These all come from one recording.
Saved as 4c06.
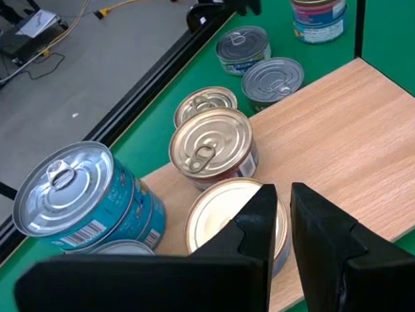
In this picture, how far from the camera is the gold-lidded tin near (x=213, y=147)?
291 mm

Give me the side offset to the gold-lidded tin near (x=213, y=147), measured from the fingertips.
left 45 mm

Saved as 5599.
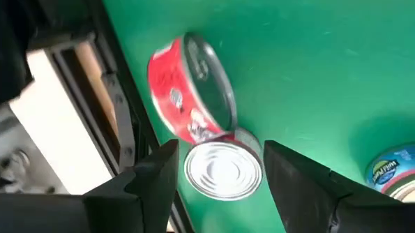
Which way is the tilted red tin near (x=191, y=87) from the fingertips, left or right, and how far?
left 12 mm

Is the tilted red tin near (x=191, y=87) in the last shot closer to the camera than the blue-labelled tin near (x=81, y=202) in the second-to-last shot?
yep

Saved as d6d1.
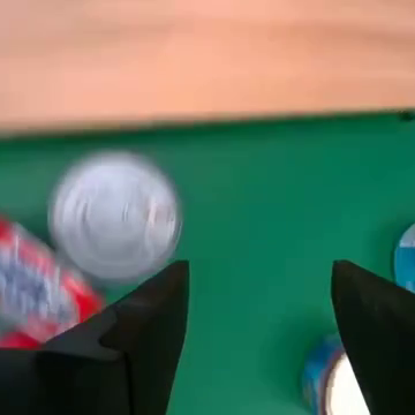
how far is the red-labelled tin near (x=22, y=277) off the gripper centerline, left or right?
left 111 mm

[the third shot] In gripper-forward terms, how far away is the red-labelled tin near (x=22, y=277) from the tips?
73 mm

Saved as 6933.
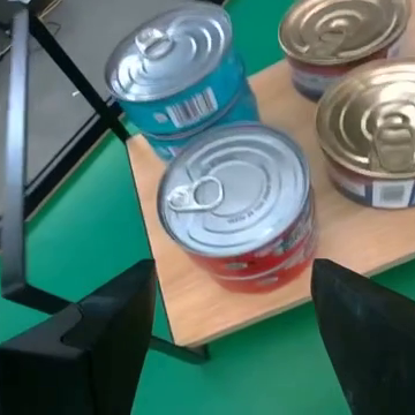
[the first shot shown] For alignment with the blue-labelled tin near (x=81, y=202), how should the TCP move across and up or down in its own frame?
left 135 mm; down 60 mm

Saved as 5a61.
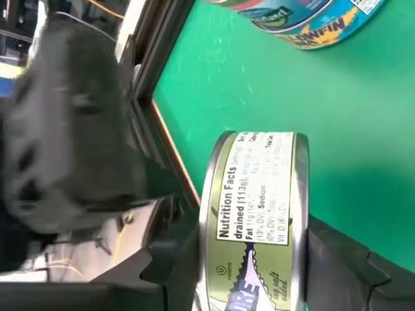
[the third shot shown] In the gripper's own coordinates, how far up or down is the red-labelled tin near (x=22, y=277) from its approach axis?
down 43 mm

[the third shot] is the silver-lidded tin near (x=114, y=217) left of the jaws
yep

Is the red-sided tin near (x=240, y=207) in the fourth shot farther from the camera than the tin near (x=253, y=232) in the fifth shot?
yep

